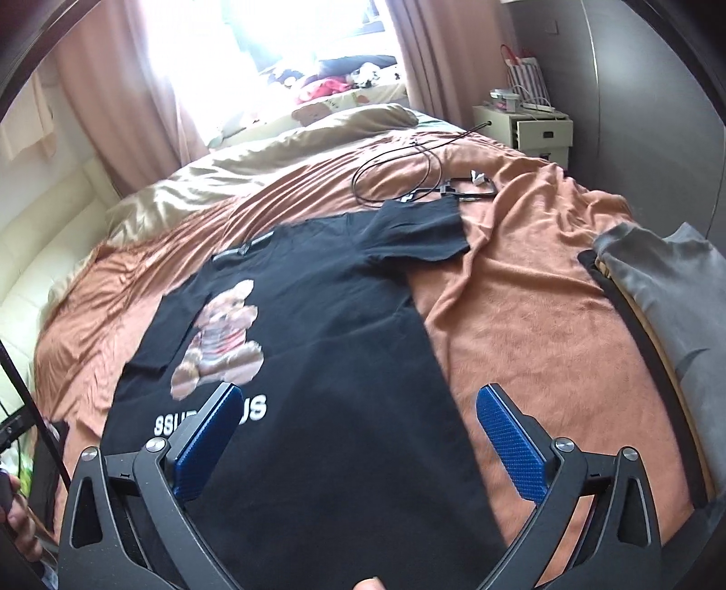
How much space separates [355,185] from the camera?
63.5 centimetres

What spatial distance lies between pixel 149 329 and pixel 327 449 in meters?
0.524

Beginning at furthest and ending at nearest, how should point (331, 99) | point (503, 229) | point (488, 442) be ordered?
point (331, 99) > point (503, 229) > point (488, 442)

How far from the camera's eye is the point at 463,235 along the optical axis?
0.421m

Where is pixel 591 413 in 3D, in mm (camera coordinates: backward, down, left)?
(-191, 106, -226)

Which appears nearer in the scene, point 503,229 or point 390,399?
point 390,399

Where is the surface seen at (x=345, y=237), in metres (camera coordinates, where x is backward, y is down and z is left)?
(-0.523, -0.127, 0.025)

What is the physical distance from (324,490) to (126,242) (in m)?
1.233

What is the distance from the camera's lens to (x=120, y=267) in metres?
0.774

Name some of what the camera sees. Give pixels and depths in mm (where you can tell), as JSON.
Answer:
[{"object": "grey garment", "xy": [671, 290]}, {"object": "nightstand", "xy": [530, 128], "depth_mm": 978}]

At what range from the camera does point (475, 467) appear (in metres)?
0.194

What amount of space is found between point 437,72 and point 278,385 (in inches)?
63.05

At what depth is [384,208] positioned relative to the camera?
52.3 cm

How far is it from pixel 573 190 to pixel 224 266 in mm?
774

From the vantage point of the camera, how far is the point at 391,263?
0.421 metres

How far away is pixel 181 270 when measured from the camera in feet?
2.111

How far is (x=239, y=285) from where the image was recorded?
50.9 cm

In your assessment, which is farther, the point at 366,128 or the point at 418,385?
the point at 366,128
